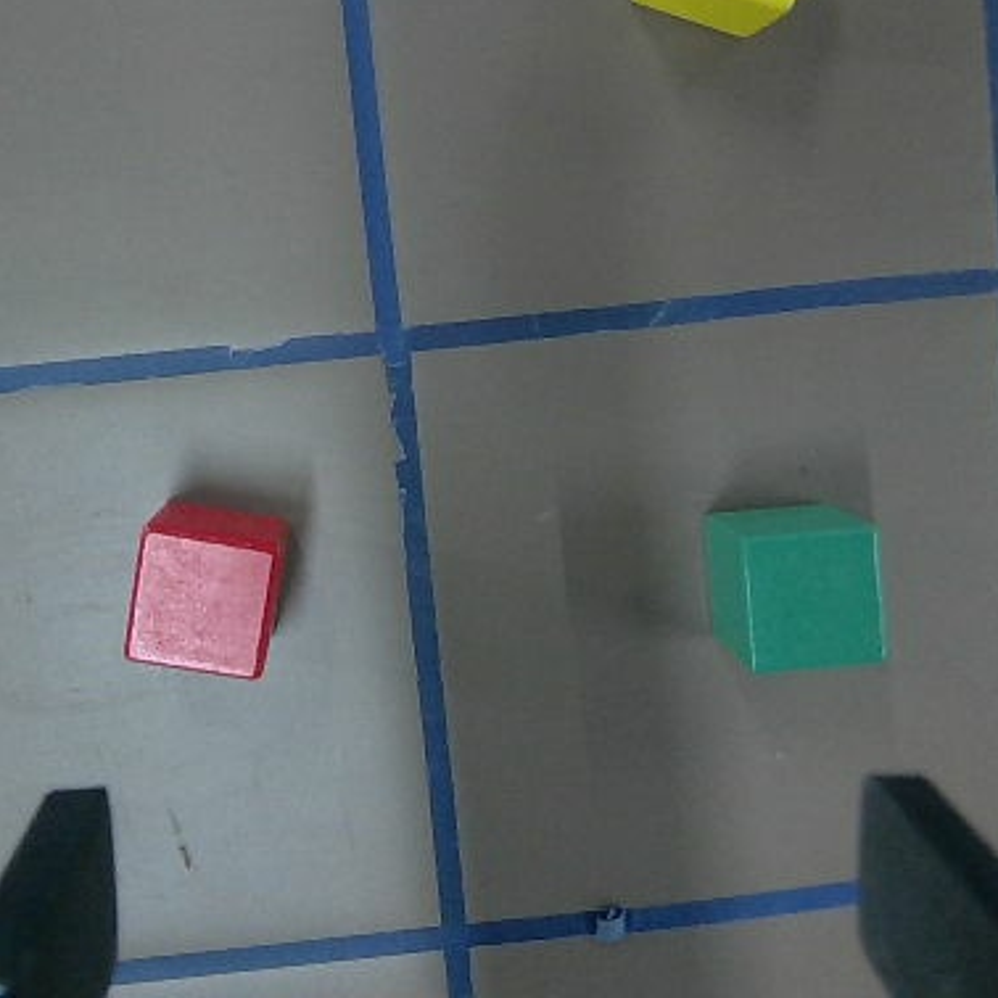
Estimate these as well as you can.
Where does the green cube sit laterally compared with the fingertips, in mm? Leave out the unit. Count right as positive. 129
How far forward along the approach axis does the green cube sit relative to the gripper's fingertips, in mm? Leave out the unit. 266
